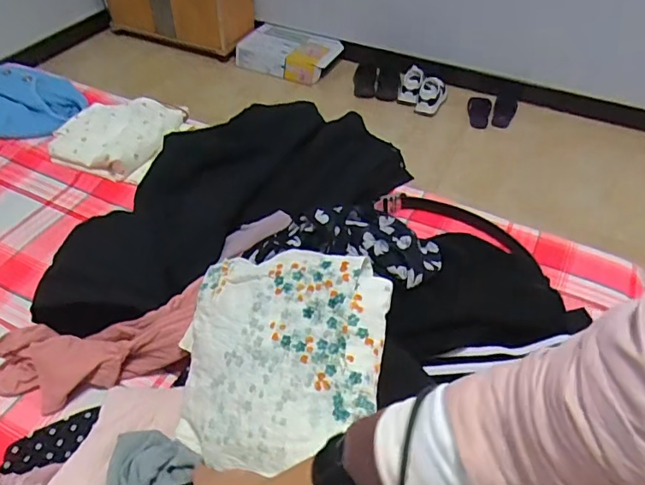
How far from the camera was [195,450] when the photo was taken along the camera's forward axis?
1.874 feet

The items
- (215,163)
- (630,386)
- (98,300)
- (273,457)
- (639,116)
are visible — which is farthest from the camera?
(639,116)

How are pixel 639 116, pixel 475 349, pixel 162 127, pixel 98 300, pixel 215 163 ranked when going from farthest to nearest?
pixel 639 116 → pixel 162 127 → pixel 215 163 → pixel 98 300 → pixel 475 349

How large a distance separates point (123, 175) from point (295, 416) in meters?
0.77

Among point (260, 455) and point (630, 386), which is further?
point (260, 455)

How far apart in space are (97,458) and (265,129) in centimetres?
71.6

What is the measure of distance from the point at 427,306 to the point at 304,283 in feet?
0.53

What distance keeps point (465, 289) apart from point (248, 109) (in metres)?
0.66

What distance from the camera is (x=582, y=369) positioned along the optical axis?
10.25 inches

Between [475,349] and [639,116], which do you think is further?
[639,116]

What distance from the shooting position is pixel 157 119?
1.13m

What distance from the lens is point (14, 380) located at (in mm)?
772

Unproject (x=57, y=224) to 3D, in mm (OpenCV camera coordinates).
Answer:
(-517, -36, 992)

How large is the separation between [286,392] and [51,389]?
439mm

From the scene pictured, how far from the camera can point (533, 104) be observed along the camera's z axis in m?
1.99

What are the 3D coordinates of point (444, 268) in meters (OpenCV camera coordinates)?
(0.164, 0.035, 0.682)

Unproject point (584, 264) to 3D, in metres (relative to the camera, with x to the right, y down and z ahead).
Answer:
(0.534, 0.044, 1.034)

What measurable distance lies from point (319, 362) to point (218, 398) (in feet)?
0.41

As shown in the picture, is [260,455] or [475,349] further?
[475,349]

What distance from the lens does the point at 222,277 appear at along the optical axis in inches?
25.24

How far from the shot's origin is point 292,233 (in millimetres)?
666

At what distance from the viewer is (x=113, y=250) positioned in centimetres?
82.4

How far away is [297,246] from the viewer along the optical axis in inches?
24.76
